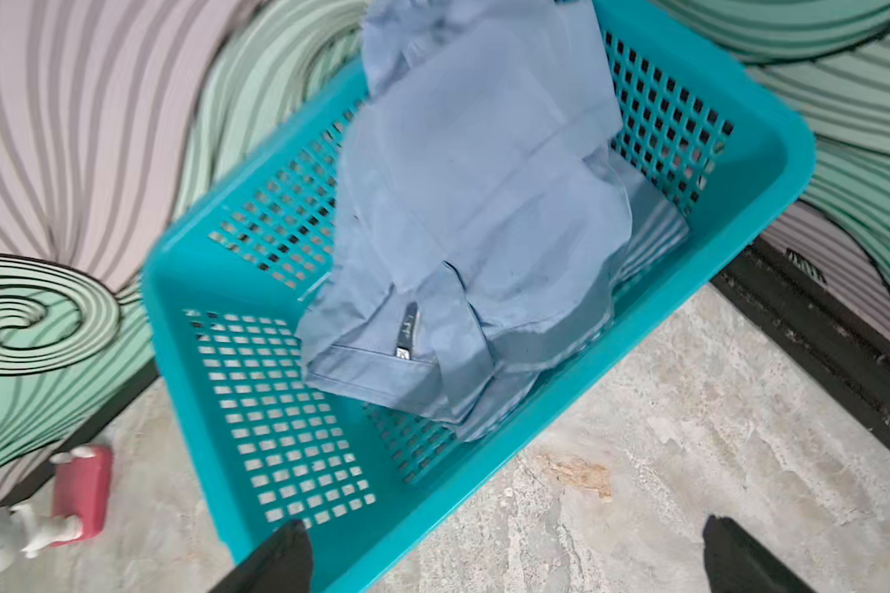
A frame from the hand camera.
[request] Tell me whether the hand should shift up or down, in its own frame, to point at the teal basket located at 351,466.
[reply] Down
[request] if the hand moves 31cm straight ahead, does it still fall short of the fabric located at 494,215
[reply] No
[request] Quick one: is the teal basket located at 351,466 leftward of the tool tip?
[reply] Yes
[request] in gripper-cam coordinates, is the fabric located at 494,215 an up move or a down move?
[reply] up
